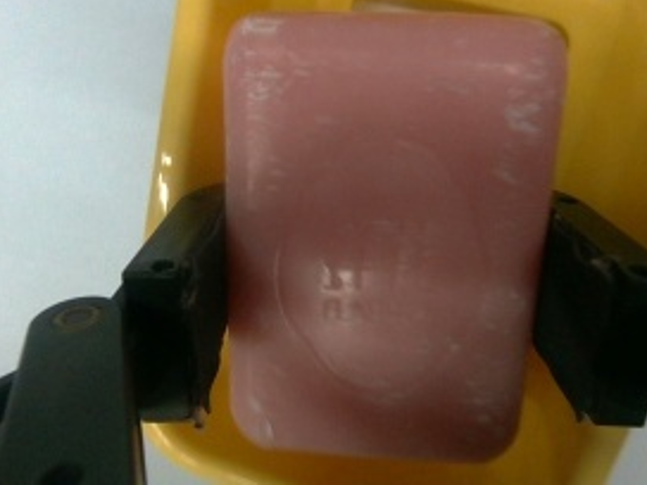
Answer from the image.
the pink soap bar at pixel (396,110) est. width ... 4.3 centimetres
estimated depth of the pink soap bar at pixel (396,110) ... 6.6 centimetres
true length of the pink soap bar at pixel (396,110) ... 6.4 centimetres
